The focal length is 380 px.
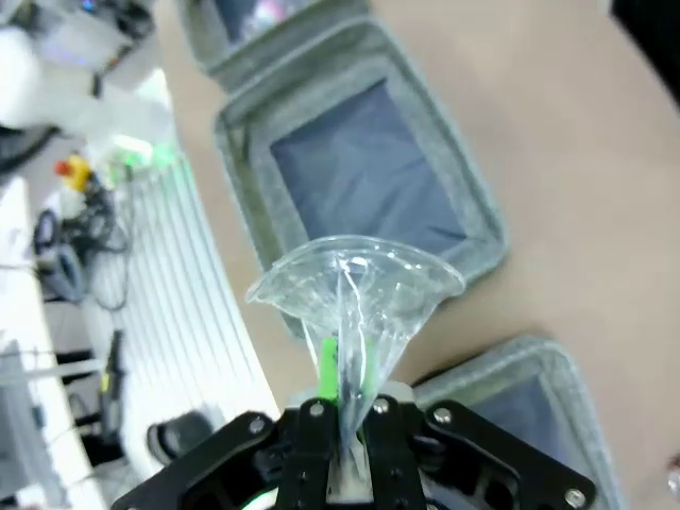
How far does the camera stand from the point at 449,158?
1.244 ft

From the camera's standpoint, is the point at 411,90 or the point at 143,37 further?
the point at 143,37

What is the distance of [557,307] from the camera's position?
1.149 feet

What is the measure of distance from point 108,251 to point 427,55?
2.382 ft

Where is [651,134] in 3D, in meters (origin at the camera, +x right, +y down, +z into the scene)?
(0.355, -0.147, 0.317)

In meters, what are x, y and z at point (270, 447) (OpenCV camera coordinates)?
(-0.018, 0.050, 0.097)

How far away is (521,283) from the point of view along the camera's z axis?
36.5cm

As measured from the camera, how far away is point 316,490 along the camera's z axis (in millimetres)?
76

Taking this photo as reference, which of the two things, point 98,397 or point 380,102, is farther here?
point 98,397

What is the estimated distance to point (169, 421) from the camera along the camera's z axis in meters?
0.588

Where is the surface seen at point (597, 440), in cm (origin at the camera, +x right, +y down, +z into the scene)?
(23.0, 15.5, 26.4)

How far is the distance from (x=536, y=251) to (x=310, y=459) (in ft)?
1.149

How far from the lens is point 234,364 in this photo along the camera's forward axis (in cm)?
62.9

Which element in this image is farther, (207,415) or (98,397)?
(98,397)

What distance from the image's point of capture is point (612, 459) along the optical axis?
1.024ft

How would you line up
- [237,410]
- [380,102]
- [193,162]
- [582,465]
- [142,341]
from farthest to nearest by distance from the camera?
[142,341]
[237,410]
[193,162]
[380,102]
[582,465]

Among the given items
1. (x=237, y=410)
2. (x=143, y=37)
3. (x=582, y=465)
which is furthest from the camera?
(x=143, y=37)

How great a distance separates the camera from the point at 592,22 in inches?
13.36

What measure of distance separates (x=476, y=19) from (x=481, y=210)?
252mm

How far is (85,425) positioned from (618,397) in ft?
3.181

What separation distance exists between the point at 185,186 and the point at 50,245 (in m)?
0.430

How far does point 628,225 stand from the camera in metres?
0.327

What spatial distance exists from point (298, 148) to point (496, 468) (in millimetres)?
420
